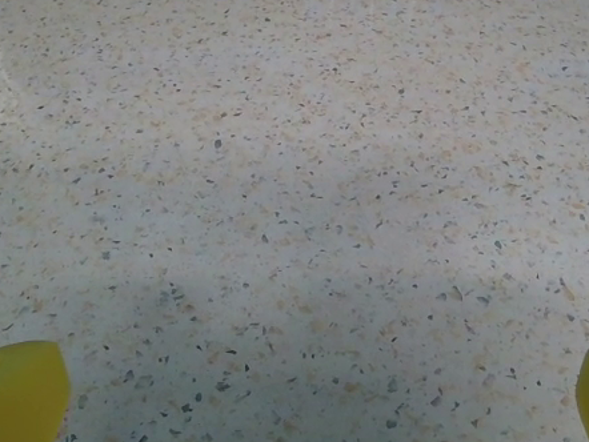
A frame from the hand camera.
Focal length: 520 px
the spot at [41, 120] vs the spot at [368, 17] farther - The spot at [368, 17]
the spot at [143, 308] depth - 0.186 m
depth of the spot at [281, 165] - 0.226 m
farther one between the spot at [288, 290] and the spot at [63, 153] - The spot at [63, 153]
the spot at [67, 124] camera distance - 0.245 m
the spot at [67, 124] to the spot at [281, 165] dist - 0.106 m
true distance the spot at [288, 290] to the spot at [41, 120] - 0.151 m
